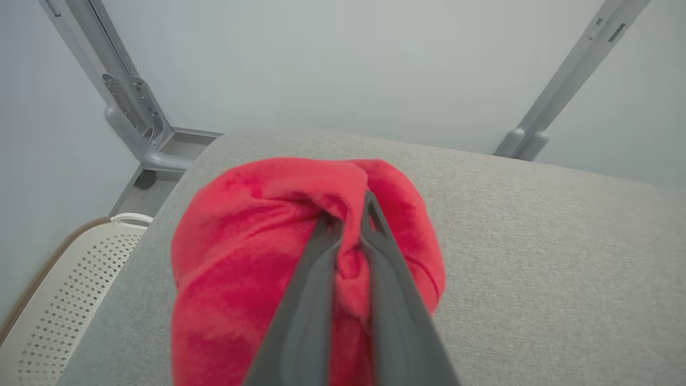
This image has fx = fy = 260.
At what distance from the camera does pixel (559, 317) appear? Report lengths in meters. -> 0.238 meters
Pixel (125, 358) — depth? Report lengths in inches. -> 8.2 inches
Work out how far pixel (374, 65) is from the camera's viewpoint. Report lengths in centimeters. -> 56.8 centimeters
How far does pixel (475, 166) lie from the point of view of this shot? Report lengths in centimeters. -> 37.1 centimeters
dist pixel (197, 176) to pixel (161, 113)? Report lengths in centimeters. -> 54.5 centimeters
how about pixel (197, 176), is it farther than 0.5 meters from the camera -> no
